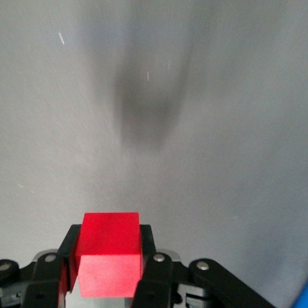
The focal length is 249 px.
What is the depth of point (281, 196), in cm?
24.2
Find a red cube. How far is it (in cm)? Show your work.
Position in the image: (108, 255)
Edge pixels: (75, 255), (142, 255)
Size in pixels = 142 − 75 = 67 px
Actual size ≈ 3.4 cm
Distance = focal length × actual size ÷ size in pixels = 249 × 3.4 ÷ 67 = 12.6 cm
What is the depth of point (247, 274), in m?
0.300
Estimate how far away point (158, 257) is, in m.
0.116
